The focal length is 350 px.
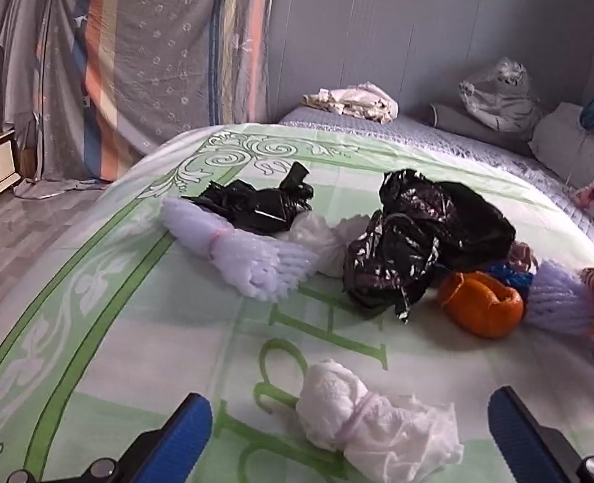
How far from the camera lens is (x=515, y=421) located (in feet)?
0.245

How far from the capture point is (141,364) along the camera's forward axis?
0.595 ft

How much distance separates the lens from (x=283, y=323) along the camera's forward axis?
0.219 metres

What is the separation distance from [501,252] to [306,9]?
2.344 metres

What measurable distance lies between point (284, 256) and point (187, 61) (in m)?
1.909

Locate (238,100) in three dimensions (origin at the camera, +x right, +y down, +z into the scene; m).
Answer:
(-0.339, -0.781, 1.797)

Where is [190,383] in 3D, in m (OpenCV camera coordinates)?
(-0.061, 0.075, 0.173)

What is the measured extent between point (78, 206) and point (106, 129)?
1.697 ft

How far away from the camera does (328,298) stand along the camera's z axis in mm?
243

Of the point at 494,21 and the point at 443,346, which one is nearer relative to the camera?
the point at 443,346

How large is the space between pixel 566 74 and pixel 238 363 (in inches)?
112.42

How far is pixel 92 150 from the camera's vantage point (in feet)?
6.431

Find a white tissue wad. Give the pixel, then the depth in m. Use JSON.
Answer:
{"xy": [378, 433], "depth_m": 0.126}

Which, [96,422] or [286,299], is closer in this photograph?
[96,422]

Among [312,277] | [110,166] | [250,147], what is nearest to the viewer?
[312,277]

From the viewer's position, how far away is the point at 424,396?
17.1 centimetres

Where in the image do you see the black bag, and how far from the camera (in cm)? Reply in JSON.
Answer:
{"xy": [422, 236], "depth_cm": 22.0}

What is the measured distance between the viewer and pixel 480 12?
1.744 meters

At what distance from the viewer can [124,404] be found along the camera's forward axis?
0.512 ft
